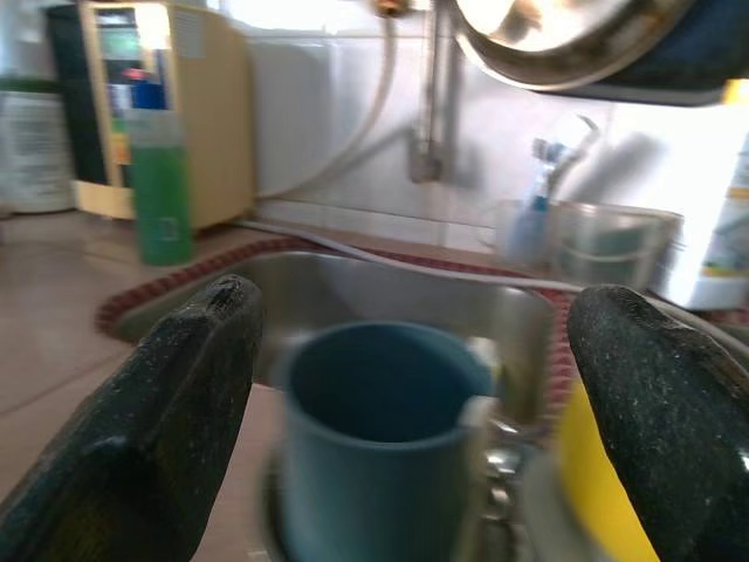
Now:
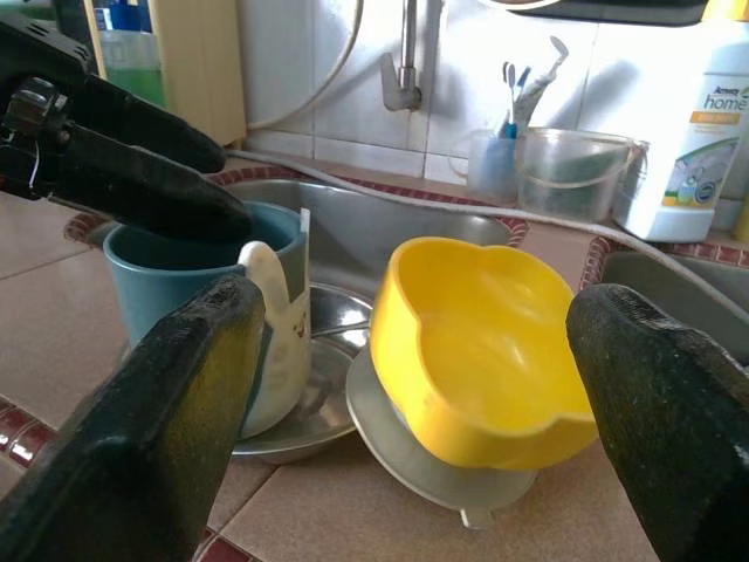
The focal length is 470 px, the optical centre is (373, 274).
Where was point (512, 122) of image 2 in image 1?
[541, 195]
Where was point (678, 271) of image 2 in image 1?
[723, 339]
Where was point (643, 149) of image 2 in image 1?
[678, 222]
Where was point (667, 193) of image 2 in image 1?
[705, 264]
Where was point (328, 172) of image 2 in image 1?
[347, 243]
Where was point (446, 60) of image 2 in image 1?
[466, 133]
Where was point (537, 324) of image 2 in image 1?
hidden
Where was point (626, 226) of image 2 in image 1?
[664, 295]
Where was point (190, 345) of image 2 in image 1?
on the gripper
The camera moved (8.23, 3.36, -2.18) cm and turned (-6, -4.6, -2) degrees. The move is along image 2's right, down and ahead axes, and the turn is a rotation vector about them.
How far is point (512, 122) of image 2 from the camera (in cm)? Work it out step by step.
In image 1: (541, 195)
Lens distortion: small
Corrected for the turn = (541, 195) rotated by (6, 4.6, 2) degrees = (593, 147)
Shift in x = 593 - 512 = 81 px
Pixels from centre = 593 - 373 = 220 px
Depth = (focal length · move right - pixels from centre · move ahead) / shift = (470 · 8.23 - 220 · (-2.18)) / 81 = (3868.1 - (-479.6)) / 81 = 4347.7 / 81 = 53.7 cm
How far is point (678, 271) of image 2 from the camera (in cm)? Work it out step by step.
In image 1: (723, 339)
Lens distortion: small
Corrected for the turn = (723, 339) rotated by (6, 4.6, 2) degrees = (779, 305)
Shift in x = 779 - 678 = 101 px
Pixels from centre = 779 - 373 = 406 px
Depth = (focal length · move right - pixels from centre · move ahead) / shift = (470 · 8.23 - 406 · (-2.18)) / 101 = (3868.1 - (-885.08)) / 101 = 4753.18 / 101 = 47.1 cm
